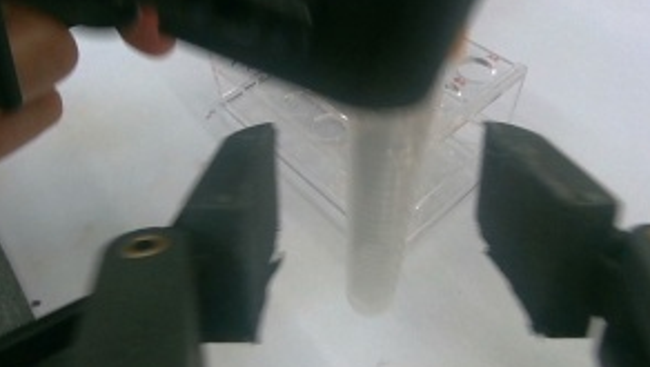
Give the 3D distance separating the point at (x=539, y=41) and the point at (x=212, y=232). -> Close to 325 mm.
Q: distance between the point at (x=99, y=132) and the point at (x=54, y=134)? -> roughly 27 mm
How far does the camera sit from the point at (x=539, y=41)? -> About 332 mm.
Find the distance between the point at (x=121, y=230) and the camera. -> About 257 mm.
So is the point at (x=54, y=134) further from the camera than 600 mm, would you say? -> no
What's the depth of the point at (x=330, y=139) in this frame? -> Looks like 285 mm.
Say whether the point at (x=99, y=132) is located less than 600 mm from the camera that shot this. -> yes
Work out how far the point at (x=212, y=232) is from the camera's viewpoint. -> Looks like 76 mm.
